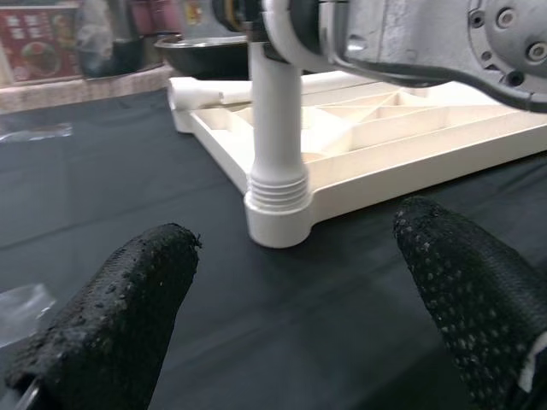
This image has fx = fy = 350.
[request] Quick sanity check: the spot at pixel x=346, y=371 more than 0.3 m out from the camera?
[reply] Nope
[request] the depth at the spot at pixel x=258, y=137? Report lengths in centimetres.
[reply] 23.9 cm
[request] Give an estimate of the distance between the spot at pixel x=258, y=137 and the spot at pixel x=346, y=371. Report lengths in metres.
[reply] 0.156 m
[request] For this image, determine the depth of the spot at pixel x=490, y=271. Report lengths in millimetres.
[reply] 66 mm
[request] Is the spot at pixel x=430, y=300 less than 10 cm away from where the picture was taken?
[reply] Yep
